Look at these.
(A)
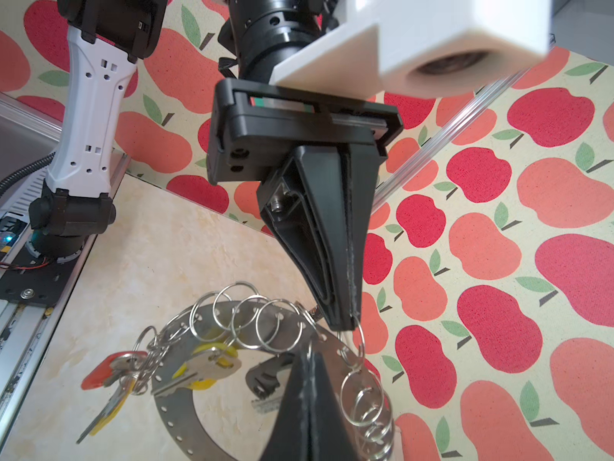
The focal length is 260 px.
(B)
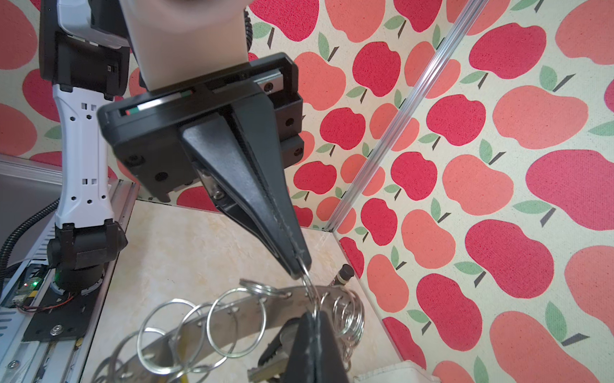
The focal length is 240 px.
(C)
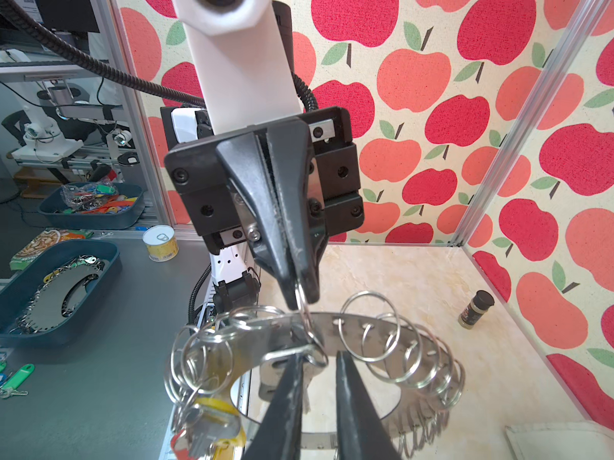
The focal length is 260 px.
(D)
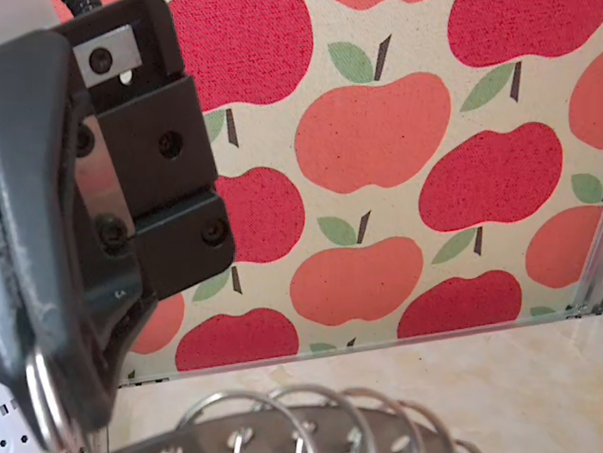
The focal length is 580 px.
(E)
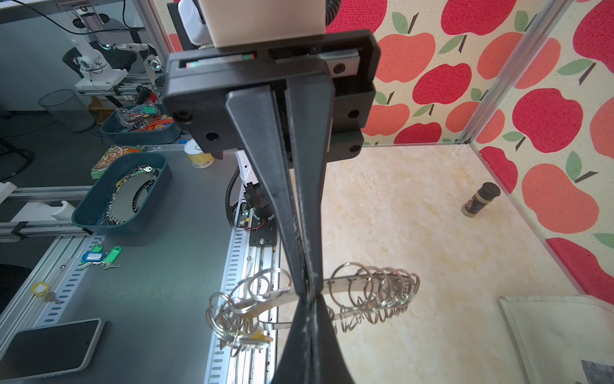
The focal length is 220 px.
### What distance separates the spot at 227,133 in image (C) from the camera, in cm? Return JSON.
{"value_cm": 13.5}

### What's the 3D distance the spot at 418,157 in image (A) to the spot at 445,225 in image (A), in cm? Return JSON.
{"value_cm": 24.5}

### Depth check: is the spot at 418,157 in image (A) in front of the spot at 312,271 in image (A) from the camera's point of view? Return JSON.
{"value": false}

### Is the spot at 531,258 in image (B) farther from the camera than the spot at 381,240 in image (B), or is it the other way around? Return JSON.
{"value": "spot at 381,240 in image (B)"}

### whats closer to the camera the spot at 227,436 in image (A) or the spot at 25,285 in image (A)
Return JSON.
{"value": "spot at 25,285 in image (A)"}

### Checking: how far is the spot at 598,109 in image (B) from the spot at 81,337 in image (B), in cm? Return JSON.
{"value_cm": 106.3}

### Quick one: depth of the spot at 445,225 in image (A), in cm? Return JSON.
{"value_cm": 77.5}

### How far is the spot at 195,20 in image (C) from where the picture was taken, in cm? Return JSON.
{"value_cm": 10.1}

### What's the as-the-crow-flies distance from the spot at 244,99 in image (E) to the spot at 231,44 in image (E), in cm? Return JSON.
{"value_cm": 3.3}

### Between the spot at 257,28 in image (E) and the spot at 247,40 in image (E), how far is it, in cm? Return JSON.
{"value_cm": 0.7}

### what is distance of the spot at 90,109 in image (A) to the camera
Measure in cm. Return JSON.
{"value_cm": 32.6}

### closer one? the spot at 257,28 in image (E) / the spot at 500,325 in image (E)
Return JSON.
{"value": "spot at 257,28 in image (E)"}

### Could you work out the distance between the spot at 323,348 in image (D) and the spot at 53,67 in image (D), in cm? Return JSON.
{"value_cm": 82.3}

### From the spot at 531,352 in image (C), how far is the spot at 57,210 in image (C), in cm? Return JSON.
{"value_cm": 137.6}

